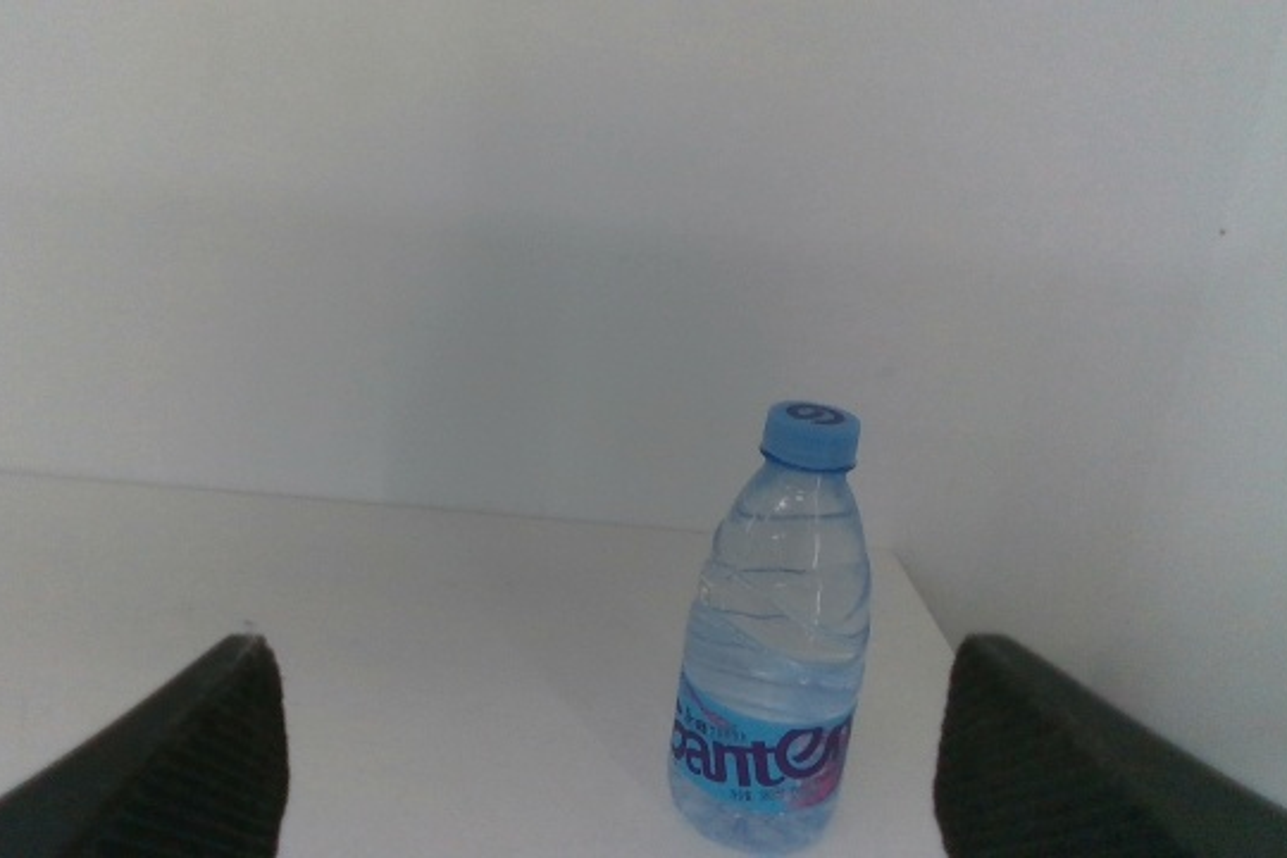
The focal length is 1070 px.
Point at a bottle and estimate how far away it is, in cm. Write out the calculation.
Position in the image: (778, 632)
Edges: (689, 613), (866, 640)
Size in the image = sqrt((866 - 689)^2 + (640 - 613)^2) = 179 px
Physical size ≈ 6.4 cm
Depth = focal length * physical size / size in the image = 1070 * 6.4 / 179 = 38.3 cm
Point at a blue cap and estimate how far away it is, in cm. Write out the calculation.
Position in the image: (809, 430)
Edges: (766, 429), (855, 443)
Size in the image = sqrt((855 - 766)^2 + (443 - 429)^2) = 90 px
Physical size ≈ 3.0 cm
Depth = focal length * physical size / size in the image = 1070 * 3.0 / 90 = 35.7 cm
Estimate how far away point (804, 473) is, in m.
0.368
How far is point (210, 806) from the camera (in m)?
0.098
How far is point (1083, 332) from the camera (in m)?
0.615
